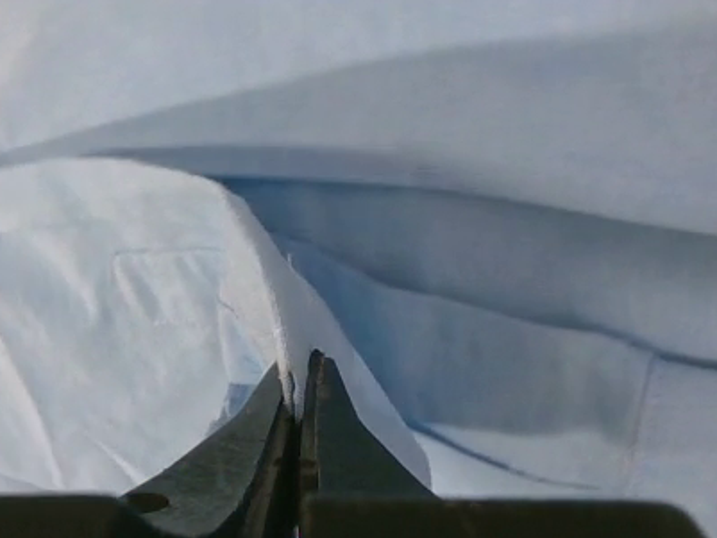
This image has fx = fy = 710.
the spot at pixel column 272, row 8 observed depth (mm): 198
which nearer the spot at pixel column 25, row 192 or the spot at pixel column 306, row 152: spot at pixel column 306, row 152
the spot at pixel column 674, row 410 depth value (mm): 186
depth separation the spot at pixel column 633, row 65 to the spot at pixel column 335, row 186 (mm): 44
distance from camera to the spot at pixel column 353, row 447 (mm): 93
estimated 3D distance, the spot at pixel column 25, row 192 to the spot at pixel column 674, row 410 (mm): 216
